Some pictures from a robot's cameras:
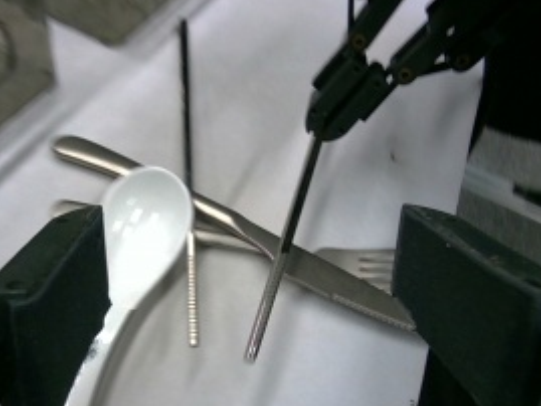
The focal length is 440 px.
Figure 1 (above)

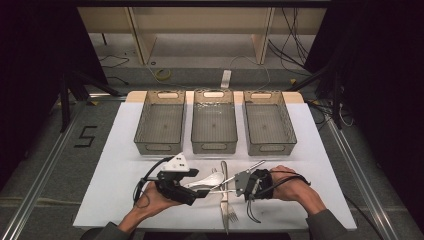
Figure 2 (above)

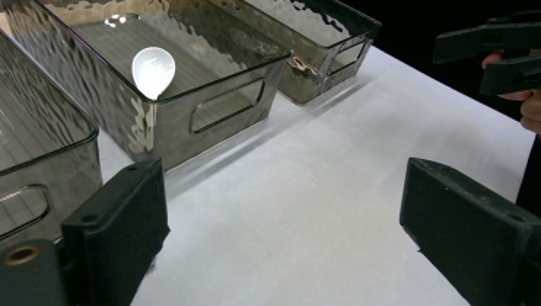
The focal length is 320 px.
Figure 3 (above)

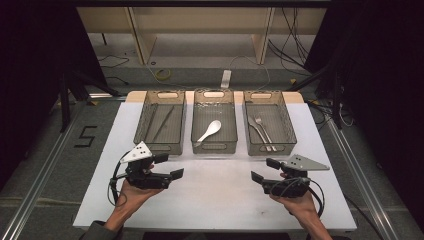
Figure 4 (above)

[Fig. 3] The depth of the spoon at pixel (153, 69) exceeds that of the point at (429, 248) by 24.4 cm.
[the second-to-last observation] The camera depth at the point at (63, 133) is 21.1 cm.
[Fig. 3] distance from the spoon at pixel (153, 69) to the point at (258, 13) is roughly 13.1 cm
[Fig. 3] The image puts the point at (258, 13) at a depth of 35.1 cm.
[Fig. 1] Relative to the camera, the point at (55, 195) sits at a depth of 21.2 cm.
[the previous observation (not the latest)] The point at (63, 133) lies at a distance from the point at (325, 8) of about 38.6 cm.
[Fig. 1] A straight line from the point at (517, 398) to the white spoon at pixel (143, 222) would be 16.8 cm long.
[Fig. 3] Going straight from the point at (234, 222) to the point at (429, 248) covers 18.0 cm.
